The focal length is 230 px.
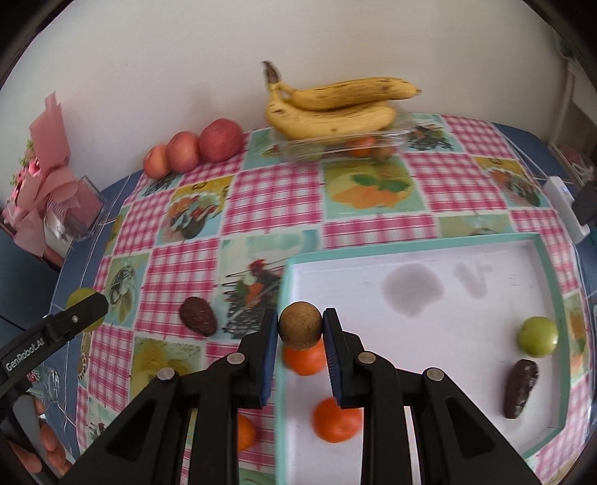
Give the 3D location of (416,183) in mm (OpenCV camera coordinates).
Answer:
(143, -87, 238)

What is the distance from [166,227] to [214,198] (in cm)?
8.6

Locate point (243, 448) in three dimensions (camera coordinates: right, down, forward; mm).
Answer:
(-44, 155, 133)

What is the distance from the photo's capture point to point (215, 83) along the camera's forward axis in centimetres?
30.2

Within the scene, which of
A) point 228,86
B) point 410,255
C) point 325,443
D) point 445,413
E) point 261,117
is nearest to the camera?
point 445,413

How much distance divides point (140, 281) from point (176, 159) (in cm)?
21.5

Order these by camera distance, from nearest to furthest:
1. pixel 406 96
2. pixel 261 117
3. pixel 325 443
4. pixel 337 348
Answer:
pixel 337 348 → pixel 325 443 → pixel 406 96 → pixel 261 117

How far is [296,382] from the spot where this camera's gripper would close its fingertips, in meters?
0.081

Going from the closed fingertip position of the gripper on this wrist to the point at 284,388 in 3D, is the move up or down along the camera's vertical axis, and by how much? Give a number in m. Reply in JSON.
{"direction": "down", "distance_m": 0.064}

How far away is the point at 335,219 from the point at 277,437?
210mm

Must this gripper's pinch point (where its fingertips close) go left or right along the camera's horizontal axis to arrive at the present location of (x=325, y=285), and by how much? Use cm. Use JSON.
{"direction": "right", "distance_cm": 2.4}

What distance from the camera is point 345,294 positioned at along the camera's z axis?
0.200 metres

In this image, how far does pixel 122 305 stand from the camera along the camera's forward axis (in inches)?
10.05

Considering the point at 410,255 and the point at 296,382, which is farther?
the point at 410,255

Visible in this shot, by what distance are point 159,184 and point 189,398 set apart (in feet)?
1.429

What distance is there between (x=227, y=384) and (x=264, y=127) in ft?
1.410

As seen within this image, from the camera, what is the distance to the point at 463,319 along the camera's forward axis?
16.1 cm

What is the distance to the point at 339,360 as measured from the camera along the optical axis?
7.6 centimetres

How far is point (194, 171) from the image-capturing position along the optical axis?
1.194 ft

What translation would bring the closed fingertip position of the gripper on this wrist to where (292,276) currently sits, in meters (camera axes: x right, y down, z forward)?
(-0.005, -0.019, 0.076)

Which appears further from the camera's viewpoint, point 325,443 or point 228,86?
point 228,86

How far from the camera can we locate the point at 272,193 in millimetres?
278

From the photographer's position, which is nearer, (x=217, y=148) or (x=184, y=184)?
(x=217, y=148)

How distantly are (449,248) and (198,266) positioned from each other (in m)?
0.271

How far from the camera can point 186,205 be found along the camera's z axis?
30.8cm

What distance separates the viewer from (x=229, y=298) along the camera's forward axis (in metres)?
0.227

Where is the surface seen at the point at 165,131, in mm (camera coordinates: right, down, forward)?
(-280, -266, 373)
